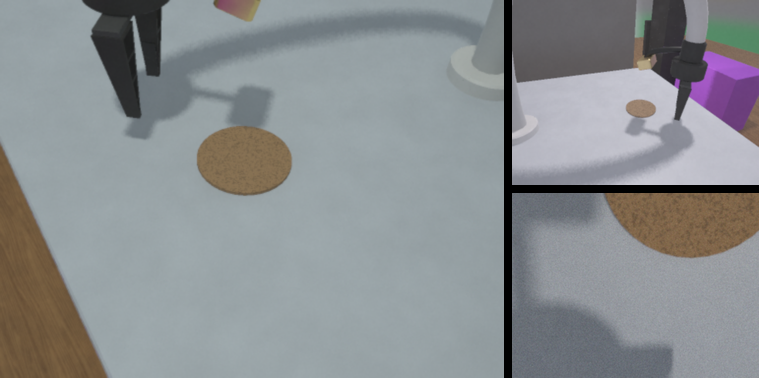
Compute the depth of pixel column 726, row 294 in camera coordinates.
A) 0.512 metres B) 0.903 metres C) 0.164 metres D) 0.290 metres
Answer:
C
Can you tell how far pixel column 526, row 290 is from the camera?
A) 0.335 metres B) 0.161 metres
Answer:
B
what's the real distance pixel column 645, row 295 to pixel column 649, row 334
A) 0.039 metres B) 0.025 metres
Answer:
B
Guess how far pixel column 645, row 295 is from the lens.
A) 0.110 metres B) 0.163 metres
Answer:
B
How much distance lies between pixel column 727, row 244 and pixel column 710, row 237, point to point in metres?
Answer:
0.010 metres
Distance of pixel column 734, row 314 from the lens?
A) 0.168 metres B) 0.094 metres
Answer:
A
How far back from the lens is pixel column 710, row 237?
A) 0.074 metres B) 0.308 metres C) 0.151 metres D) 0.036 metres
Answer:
C
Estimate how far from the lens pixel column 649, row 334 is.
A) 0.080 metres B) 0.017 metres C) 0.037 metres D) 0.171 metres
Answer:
D
